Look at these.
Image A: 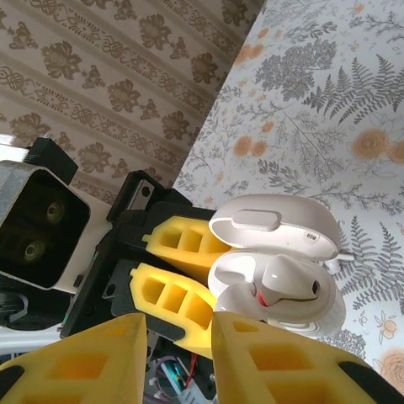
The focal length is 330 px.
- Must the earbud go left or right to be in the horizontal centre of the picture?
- Left
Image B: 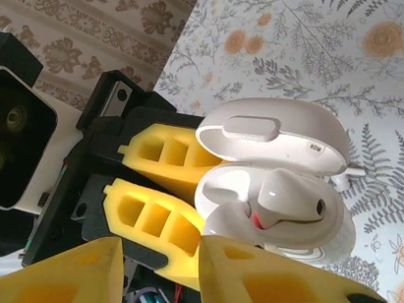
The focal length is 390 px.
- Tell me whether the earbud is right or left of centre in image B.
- Right
